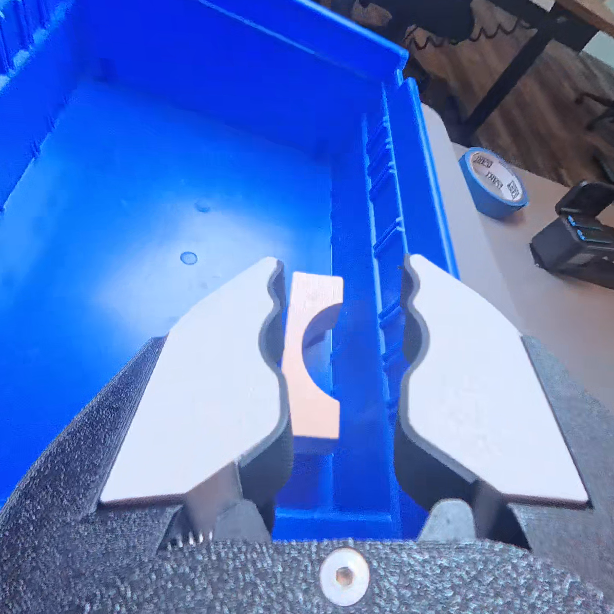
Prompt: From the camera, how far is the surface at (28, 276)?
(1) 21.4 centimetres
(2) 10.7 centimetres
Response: (1) 21.4 centimetres

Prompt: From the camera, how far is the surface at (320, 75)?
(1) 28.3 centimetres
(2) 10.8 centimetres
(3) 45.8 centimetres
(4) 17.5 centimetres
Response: (1) 28.3 centimetres

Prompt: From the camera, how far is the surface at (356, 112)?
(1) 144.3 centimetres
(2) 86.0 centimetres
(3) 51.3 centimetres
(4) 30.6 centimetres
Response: (4) 30.6 centimetres

